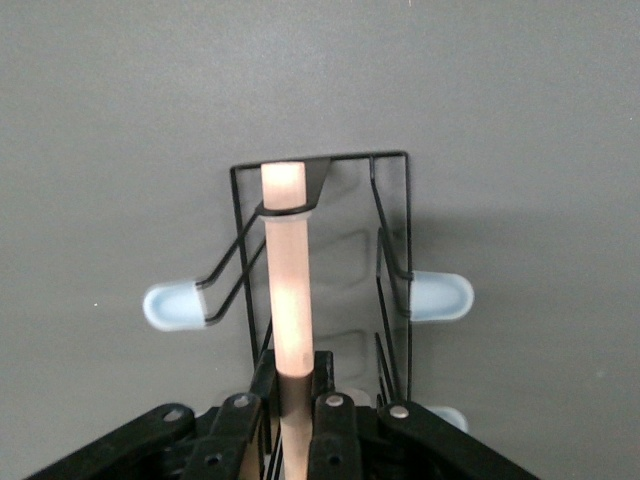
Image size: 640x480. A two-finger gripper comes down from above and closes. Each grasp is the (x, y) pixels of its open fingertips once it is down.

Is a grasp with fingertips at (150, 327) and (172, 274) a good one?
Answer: Yes

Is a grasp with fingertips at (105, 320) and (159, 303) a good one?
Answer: No

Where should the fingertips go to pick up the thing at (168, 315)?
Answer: [[155, 274], [176, 339]]

